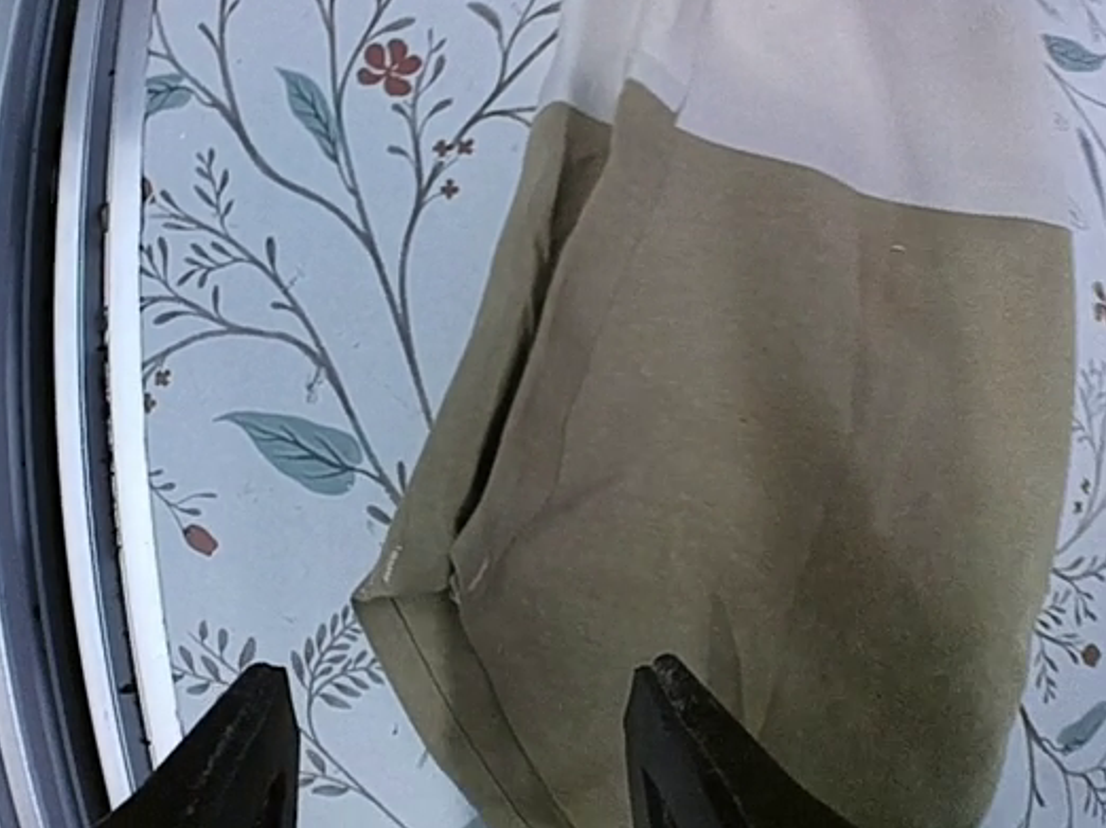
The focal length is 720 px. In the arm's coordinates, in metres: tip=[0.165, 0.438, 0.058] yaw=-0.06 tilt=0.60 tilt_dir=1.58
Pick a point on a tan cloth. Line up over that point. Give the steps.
Tan cloth: pixel (748, 437)
Where the gripper would land: (473, 611)
Offset right in the image ≈ 0.061 m
Offset up in the image ≈ 0.035 m
Image right, in the arm's axes = (cos(yaw), sin(yaw)) = (cos(-0.06), sin(-0.06)) = (0.998, -0.060)
Image up, in the arm's axes = (-sin(yaw), cos(yaw)) = (0.060, 0.998)
Move = offset right * image right + offset up * image up = 0.061 * (0.998, -0.060) + 0.035 * (0.060, 0.998) = (0.063, 0.031) m
New position = tip + move = (0.165, 0.438) + (0.063, 0.031) = (0.228, 0.469) m
Length of the move = sqrt(0.063^2 + 0.031^2) = 0.070 m
Already lined up (within 0.02 m)? 0.070 >= 0.02, so no
